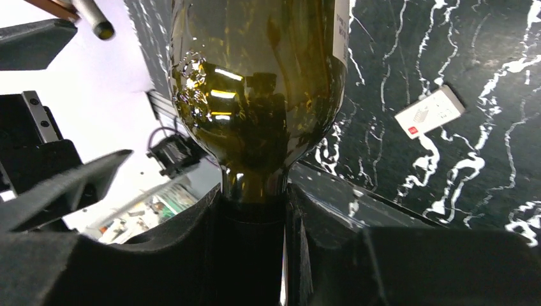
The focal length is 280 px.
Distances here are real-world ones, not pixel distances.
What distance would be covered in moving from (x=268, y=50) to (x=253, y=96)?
0.051 feet

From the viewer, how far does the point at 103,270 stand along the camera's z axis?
41mm

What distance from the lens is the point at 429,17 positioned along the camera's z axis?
0.247 meters

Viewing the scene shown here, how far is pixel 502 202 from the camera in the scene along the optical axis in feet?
0.915

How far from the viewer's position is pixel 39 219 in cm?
19.7

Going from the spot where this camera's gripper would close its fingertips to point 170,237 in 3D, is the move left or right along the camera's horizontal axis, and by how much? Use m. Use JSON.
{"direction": "left", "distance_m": 0.019}

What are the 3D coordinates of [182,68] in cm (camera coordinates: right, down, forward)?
(-3.1, -3.1, 9.7)

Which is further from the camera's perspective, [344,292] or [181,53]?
[181,53]

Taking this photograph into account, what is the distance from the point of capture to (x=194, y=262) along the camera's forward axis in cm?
8.0

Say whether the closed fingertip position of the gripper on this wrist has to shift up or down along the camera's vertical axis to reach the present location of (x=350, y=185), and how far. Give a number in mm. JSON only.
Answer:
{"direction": "down", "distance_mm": 28}

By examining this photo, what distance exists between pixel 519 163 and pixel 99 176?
363mm

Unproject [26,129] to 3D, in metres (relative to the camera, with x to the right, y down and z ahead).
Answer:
(-0.203, -0.022, 0.227)

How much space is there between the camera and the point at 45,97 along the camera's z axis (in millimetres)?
657

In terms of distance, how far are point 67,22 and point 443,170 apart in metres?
0.369

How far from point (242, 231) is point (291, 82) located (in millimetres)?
61

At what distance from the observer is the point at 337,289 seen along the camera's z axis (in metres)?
0.054

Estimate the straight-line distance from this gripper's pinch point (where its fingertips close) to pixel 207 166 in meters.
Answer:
0.649

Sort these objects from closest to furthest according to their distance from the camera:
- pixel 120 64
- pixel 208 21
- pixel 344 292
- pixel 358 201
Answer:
pixel 344 292, pixel 208 21, pixel 358 201, pixel 120 64

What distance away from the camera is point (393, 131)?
0.327 m

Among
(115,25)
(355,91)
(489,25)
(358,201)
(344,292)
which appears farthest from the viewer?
(115,25)

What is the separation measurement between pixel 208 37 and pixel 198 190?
86.2 centimetres

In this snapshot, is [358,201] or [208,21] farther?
[358,201]

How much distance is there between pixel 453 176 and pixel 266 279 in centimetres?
27.8

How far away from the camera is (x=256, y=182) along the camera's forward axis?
10.9 cm

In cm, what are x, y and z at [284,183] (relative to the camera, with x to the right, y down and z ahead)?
(0.6, 1.2, 11.7)

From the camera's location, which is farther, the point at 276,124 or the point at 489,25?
the point at 489,25

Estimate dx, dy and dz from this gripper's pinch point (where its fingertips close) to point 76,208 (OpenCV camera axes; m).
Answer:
(-0.149, 0.025, 0.071)
